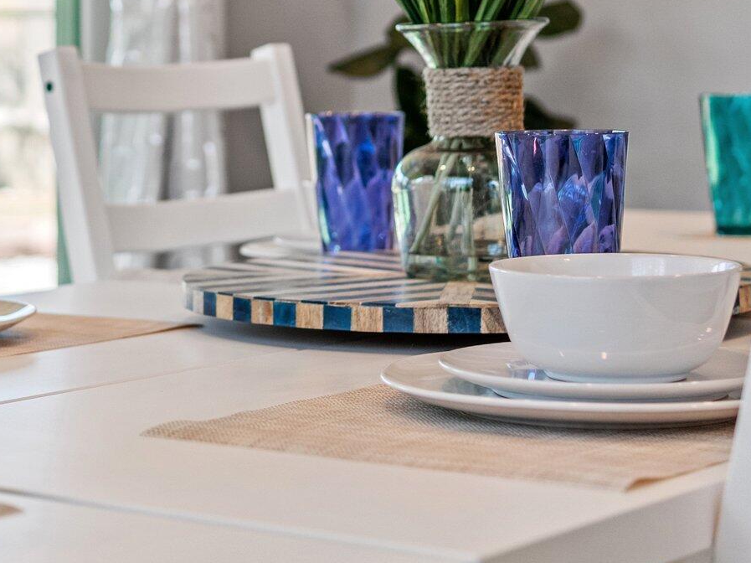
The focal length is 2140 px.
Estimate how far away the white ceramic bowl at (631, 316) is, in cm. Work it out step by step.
Edges: (493, 286), (739, 286)
True size ≈ 15.6 cm
Size in pixels = 739 - 493 = 246 px
Distance from the camera = focal length * true size / size in pixels = 2140 * 15.6 / 246 = 135.7 cm
